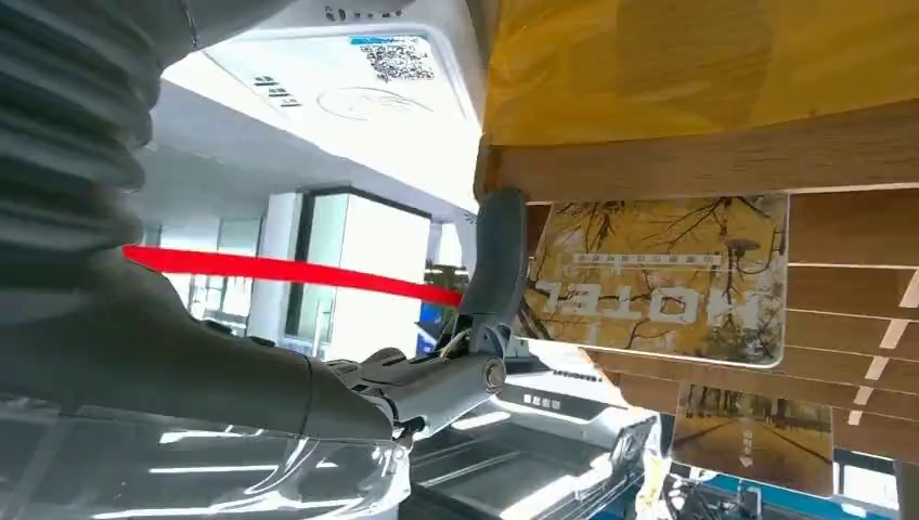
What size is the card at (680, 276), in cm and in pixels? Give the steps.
Physical size ≈ 5.2 cm
Edges: (529, 270), (785, 281)
Size in the image = √((785 − 529)² + (281 − 270)²) = 256 px
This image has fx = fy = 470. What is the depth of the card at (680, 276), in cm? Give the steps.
Depth = focal length × physical size / size in the image = 470 × 5.2 / 256 = 9.5 cm
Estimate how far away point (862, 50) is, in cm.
8.9
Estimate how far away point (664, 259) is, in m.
0.10
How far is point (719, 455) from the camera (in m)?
0.18
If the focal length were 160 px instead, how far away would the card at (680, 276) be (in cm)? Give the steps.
Depth = focal length × physical size / size in the image = 160 × 5.2 / 256 = 3.2 cm
